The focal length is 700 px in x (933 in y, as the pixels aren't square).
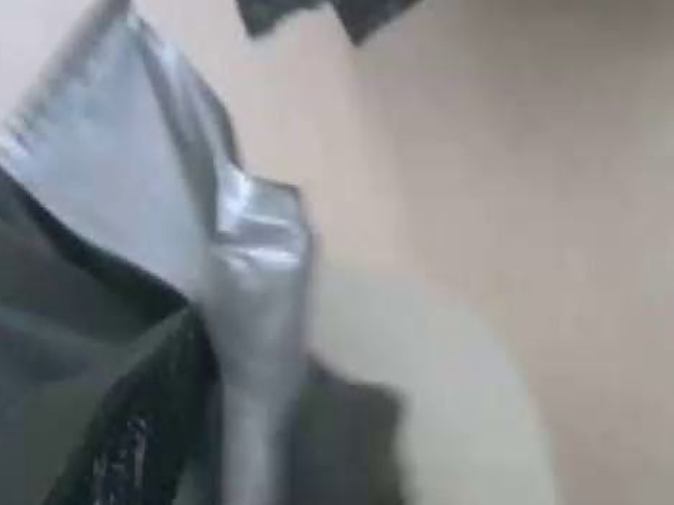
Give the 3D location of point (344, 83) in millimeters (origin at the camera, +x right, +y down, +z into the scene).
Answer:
(6, -82, 461)

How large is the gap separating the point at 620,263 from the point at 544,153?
0.065 metres

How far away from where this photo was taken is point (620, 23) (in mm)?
329

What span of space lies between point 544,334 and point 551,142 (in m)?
0.104

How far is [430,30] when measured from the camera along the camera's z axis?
40.3 centimetres

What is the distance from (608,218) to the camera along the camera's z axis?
0.374 metres

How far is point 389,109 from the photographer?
1.460ft

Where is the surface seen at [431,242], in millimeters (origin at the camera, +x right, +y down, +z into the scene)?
(64, -5, 467)

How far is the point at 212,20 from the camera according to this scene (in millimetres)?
516

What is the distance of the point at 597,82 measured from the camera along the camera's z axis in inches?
13.69

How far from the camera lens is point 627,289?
1.257 feet

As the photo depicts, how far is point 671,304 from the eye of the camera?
369 mm

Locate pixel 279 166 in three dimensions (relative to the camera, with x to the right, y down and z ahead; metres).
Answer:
(-0.041, -0.047, 0.533)

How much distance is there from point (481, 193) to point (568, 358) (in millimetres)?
99

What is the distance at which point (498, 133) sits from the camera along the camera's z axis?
399 mm

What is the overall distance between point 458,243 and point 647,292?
12.5 centimetres
